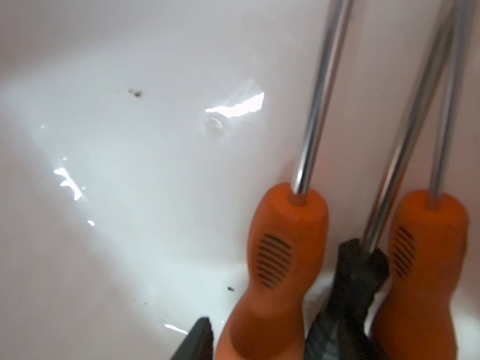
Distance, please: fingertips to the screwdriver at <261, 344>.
Approximately 0.8 cm.
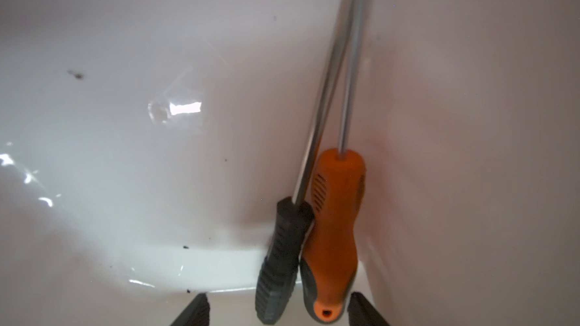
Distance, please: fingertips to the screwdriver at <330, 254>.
Approximately 2.8 cm.
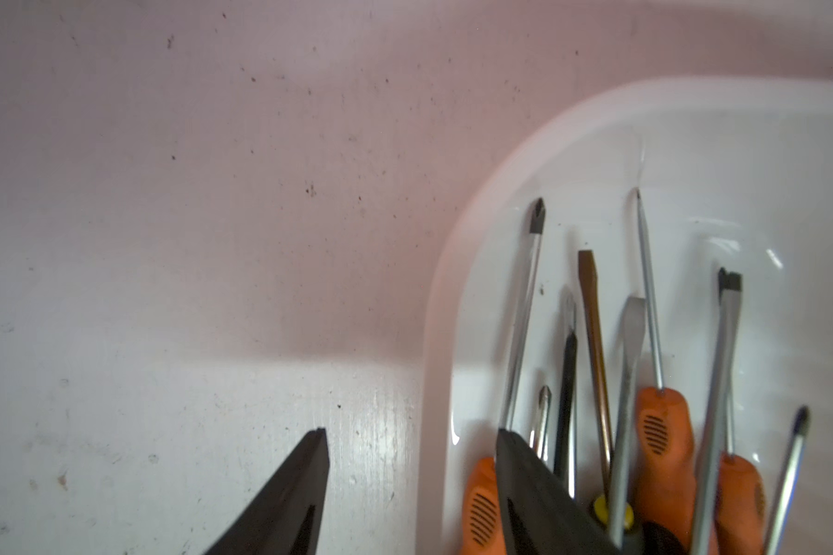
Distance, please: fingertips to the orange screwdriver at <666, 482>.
Approximately 10.5 cm.
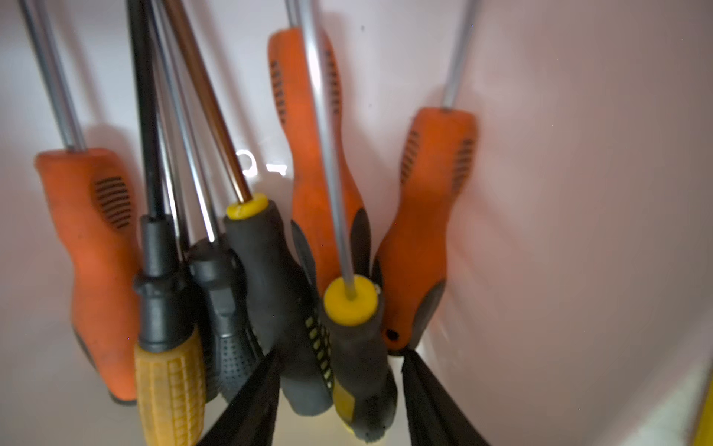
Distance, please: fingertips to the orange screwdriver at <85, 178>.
Approximately 10.8 cm.
